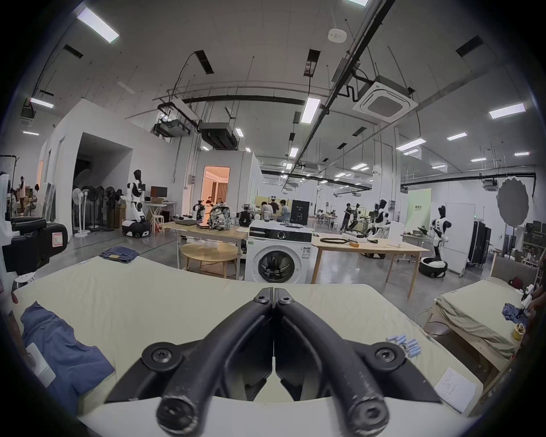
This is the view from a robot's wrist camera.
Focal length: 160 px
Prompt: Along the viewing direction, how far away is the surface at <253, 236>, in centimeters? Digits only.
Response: 143.1

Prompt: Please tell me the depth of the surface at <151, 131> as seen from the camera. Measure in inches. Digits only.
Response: 166.8

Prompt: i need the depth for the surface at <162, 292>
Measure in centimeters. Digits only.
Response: 64.3

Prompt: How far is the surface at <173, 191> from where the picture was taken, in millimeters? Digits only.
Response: 5389

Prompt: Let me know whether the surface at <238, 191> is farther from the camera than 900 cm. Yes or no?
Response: No

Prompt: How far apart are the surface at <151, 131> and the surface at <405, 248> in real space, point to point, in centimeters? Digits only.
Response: 755.4

